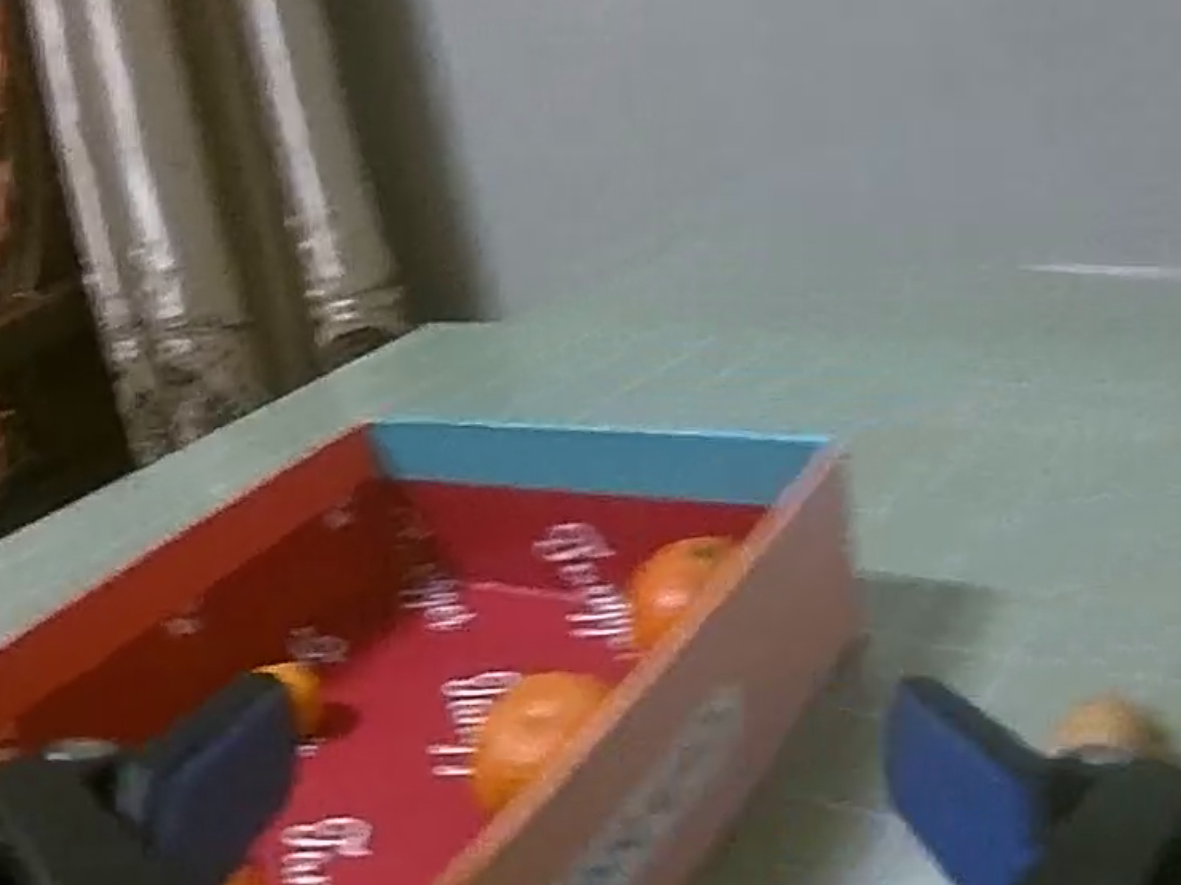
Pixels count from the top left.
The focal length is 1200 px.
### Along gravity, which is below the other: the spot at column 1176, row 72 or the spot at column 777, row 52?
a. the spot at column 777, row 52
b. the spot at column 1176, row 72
b.

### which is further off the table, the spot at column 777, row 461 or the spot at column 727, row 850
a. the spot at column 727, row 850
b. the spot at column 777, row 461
b.

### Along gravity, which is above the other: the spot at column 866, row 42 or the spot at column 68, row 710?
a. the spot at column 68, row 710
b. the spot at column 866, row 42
b.

